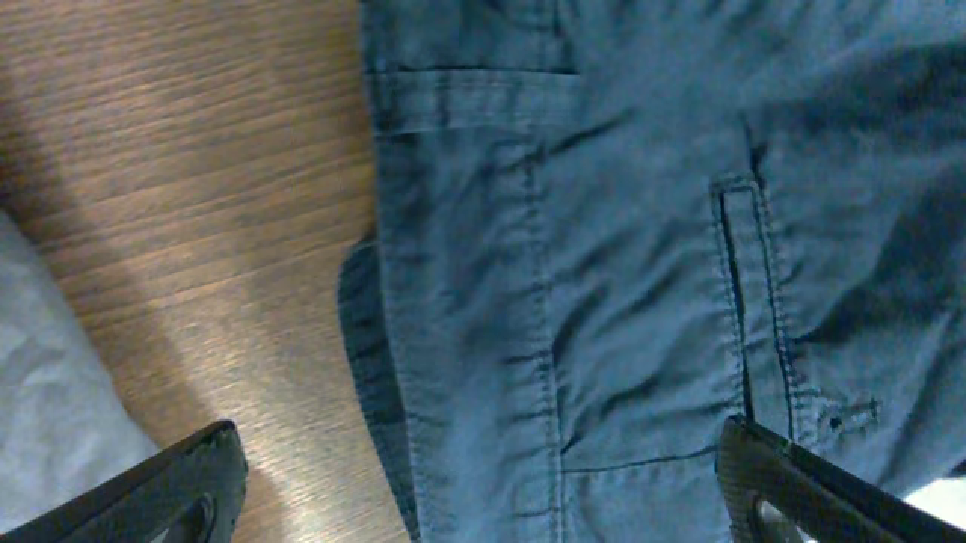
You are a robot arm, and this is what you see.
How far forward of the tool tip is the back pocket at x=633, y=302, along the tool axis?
The back pocket at x=633, y=302 is 93mm ahead.
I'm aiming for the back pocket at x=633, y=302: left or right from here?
Hmm, right.
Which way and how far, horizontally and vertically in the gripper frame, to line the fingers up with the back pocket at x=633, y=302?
Go 58mm to the right and 21mm down.
